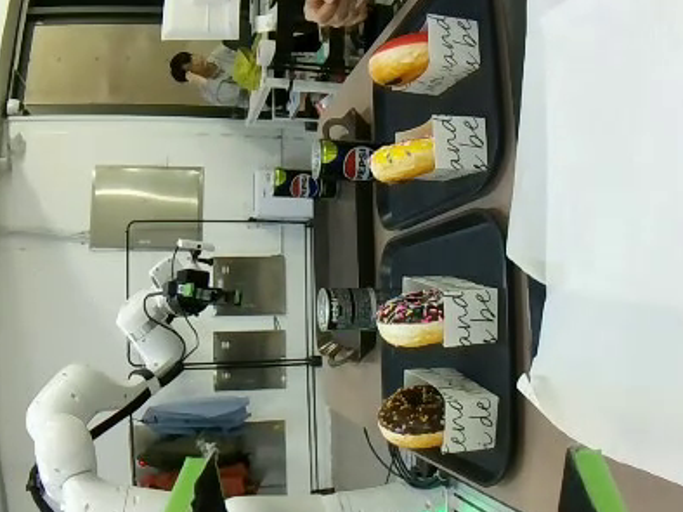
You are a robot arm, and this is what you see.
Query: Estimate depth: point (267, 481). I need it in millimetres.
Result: 3511
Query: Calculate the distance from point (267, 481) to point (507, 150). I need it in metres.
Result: 3.341
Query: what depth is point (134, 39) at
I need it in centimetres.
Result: 361.2
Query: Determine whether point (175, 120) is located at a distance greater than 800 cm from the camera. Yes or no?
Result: no
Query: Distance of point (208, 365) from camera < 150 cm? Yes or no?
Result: no
